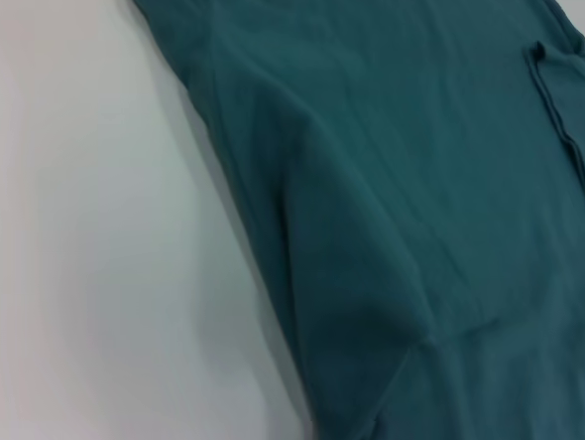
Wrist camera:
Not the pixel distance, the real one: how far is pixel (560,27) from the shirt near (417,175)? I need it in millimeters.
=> About 349 mm
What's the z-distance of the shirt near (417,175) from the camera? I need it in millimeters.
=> About 317 mm
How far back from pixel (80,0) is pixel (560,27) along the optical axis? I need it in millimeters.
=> About 314 mm
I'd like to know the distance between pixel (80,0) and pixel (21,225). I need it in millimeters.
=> About 115 mm
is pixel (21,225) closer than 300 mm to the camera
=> Yes
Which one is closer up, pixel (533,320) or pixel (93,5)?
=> Pixel (93,5)
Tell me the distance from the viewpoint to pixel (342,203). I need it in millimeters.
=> About 234 mm
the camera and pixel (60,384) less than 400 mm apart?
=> Yes
